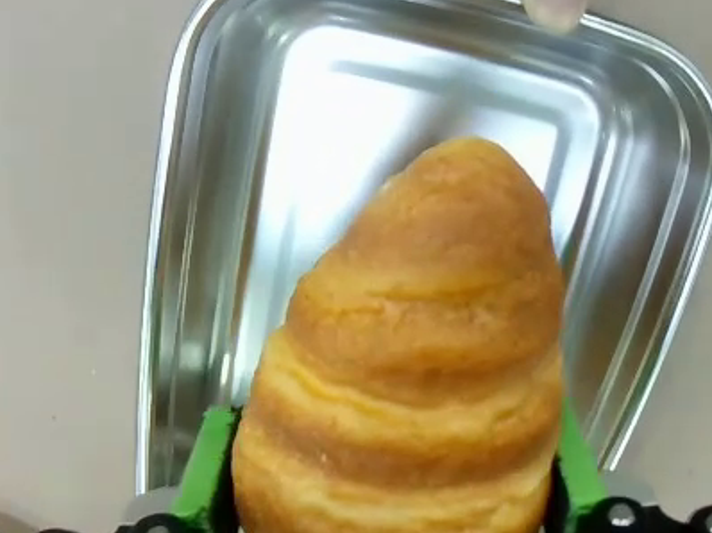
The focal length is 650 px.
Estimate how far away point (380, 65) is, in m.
0.179
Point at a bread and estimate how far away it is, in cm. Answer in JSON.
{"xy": [396, 444], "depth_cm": 9.8}
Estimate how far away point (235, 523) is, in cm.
11.7
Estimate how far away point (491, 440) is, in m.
0.099
